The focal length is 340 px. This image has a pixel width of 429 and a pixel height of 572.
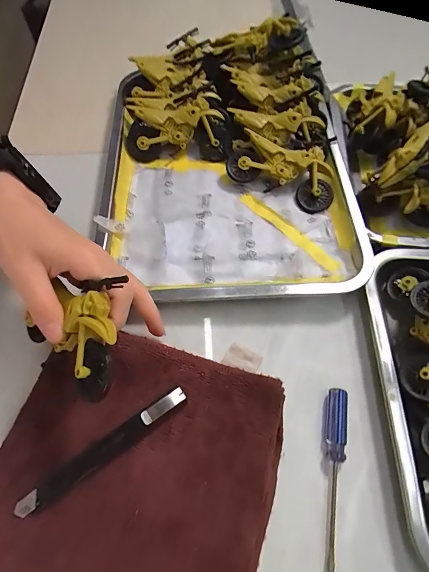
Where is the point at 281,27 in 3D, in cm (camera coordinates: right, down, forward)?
(7.4, -28.4, 37.1)

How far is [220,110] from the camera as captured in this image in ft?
1.272

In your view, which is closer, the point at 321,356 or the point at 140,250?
the point at 321,356

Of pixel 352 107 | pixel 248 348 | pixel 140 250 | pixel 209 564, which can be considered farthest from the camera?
pixel 352 107

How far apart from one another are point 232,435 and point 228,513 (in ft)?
0.160

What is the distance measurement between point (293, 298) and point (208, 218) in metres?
0.125

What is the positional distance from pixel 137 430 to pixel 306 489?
0.132 meters

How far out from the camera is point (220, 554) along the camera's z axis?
0.711 ft

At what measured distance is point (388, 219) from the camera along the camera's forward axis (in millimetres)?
357

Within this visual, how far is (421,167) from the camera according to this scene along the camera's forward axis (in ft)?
1.063

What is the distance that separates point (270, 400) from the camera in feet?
0.848

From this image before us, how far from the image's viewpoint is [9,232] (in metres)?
0.226

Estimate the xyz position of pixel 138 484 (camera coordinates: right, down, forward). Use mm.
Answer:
(-54, 141, 241)

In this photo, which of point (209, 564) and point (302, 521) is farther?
point (302, 521)

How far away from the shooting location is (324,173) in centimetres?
35.9

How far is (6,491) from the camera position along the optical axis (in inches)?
9.22

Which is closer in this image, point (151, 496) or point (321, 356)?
point (151, 496)

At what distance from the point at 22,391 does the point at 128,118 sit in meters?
0.327

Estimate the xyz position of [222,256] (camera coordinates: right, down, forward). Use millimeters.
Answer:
(7, -29, 332)

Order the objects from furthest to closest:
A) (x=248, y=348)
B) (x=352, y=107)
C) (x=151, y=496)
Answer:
1. (x=352, y=107)
2. (x=248, y=348)
3. (x=151, y=496)

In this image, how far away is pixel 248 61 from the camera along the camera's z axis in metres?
0.396

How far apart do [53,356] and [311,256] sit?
24.8 centimetres

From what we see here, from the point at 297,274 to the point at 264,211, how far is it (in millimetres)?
82
